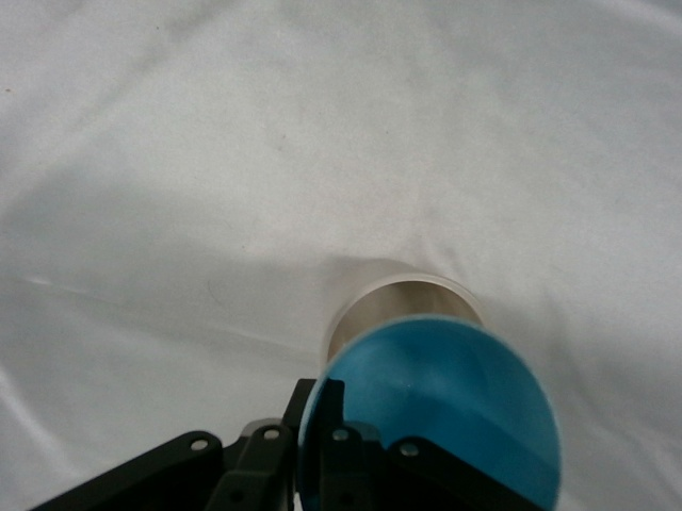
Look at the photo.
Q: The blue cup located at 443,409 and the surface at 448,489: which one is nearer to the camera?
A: surface at 448,489
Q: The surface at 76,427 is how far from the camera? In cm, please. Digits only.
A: 29.2
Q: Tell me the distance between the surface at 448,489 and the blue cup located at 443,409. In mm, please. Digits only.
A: 107
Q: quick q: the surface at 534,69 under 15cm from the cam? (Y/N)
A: N
